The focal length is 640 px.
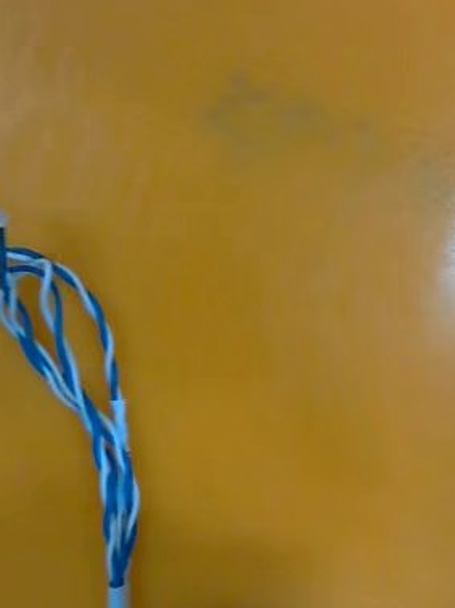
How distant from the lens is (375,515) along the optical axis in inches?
4.97

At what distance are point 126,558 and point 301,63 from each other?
0.101 m

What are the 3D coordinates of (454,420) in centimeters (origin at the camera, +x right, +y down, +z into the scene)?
(4.6, 2.4, 12.5)

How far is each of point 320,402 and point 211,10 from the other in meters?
0.076

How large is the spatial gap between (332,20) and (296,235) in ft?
0.130

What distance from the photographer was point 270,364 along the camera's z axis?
0.124 m

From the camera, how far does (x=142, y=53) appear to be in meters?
0.120

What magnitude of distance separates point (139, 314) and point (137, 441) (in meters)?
0.025

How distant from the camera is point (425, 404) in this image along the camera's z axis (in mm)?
125

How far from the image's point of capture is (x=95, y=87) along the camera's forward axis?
12.0 centimetres

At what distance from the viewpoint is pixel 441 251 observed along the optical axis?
123mm

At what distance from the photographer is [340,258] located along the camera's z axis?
0.402 ft

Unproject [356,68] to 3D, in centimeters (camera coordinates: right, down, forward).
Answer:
(2.4, -4.3, 12.0)

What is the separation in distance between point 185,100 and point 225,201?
0.065ft

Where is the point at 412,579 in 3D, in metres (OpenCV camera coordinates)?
(0.039, 0.058, 0.127)

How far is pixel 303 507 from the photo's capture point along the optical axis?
126 mm

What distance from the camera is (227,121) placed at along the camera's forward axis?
0.121 meters

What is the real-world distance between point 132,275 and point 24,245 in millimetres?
21
